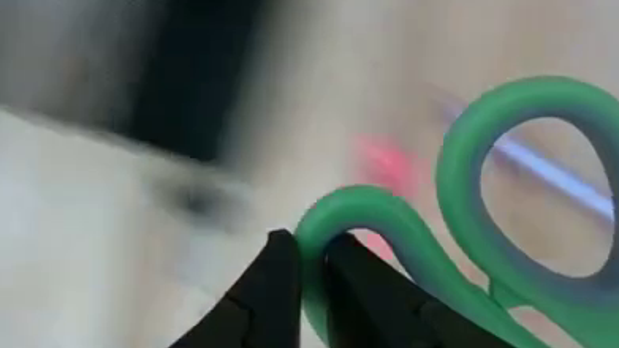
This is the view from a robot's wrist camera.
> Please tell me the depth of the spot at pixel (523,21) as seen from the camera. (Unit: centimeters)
About 24.5 cm.
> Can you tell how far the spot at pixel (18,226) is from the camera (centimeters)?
Looks like 36.5 cm.
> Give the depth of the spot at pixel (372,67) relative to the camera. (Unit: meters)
Estimated at 0.272 m.
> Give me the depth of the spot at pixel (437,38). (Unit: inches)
Roughly 10.3 in.
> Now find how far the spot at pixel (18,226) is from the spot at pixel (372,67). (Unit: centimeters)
About 28.3 cm.
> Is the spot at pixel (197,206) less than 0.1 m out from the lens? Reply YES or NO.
NO.
